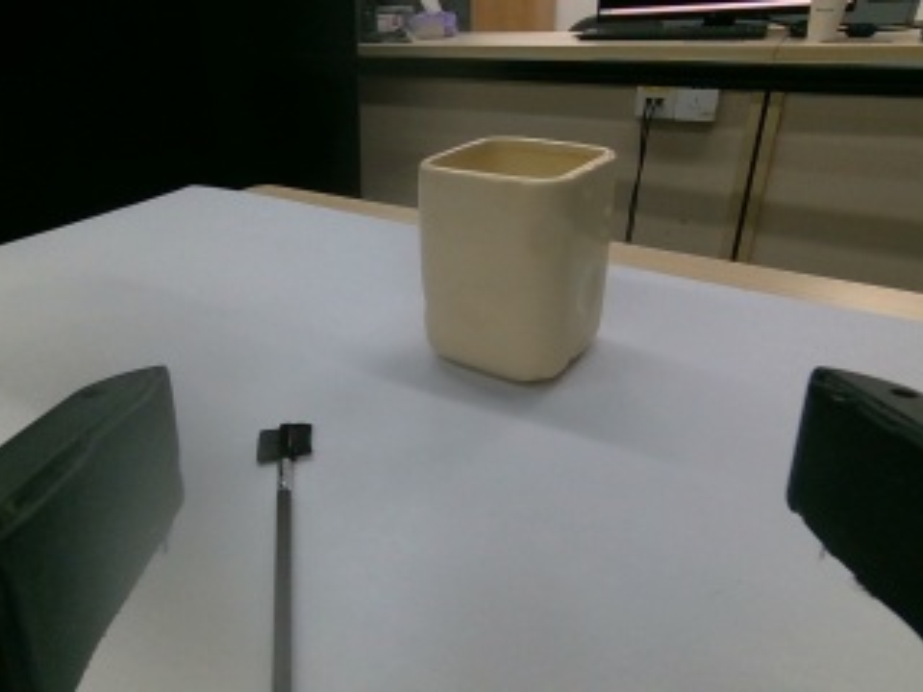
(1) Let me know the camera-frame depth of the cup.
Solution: 0.293 m
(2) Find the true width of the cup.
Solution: 0.097 m
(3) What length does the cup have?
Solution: 0.139 m
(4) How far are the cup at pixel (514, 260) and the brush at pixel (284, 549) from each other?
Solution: 0.161 m
